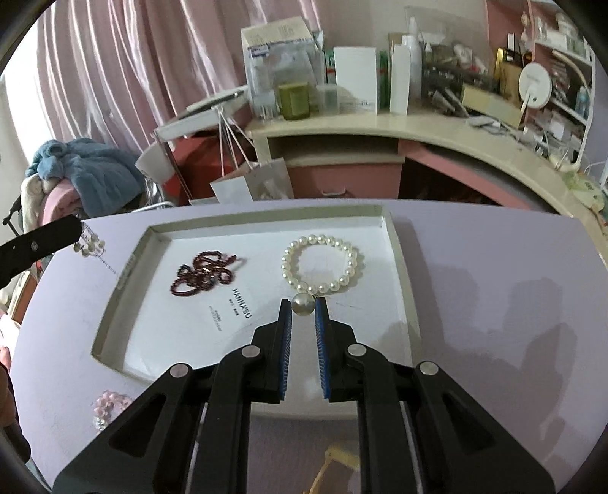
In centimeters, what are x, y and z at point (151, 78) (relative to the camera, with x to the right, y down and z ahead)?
(-59.9, -66.6, 59.0)

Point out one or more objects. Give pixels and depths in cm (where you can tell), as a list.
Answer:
- white pearl bracelet [323,262]
- shallow white tray [265,219]: 25.2 cm
- paper bag [255,182]: 54.2 cm
- lilac table [494,285]: 17.3 cm
- pink bead bracelet [108,407]
- cluttered desk [380,125]: 48.0 cm

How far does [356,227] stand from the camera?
0.243 meters

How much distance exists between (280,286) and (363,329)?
84 mm

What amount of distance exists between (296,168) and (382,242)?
43.4 centimetres

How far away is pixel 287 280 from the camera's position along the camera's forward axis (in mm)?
213

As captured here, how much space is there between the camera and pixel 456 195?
716mm

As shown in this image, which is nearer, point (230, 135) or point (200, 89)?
point (230, 135)

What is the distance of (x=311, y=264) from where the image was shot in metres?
0.223

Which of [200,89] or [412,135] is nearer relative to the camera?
[412,135]

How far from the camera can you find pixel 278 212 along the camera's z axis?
24.7 centimetres

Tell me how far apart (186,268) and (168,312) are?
54 millimetres

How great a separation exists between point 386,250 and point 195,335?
0.198 m

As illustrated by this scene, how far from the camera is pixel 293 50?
0.440 m

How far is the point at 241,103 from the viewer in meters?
0.510

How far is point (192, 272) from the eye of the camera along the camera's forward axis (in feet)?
0.762

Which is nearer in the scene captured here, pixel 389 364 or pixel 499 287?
pixel 389 364

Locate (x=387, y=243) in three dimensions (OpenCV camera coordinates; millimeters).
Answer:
(82, -3, 219)
